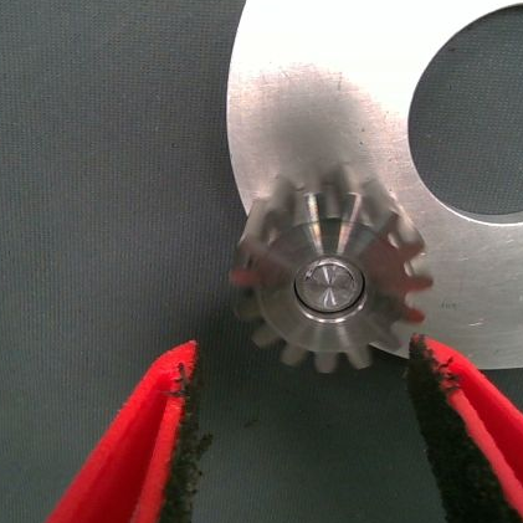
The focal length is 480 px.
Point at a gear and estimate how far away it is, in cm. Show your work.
Location: (322, 271)
Opposite edges: (267, 199), (379, 341)
Size in the image = sqrt((379 - 267)^2 + (341 - 199)^2) = 181 px
True size: about 3.9 cm
Distance = focal length * true size / size in the image = 480 * 3.9 / 181 = 10.3 cm
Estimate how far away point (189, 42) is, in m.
0.116
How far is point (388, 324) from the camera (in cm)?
10.2
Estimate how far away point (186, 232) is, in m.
0.134
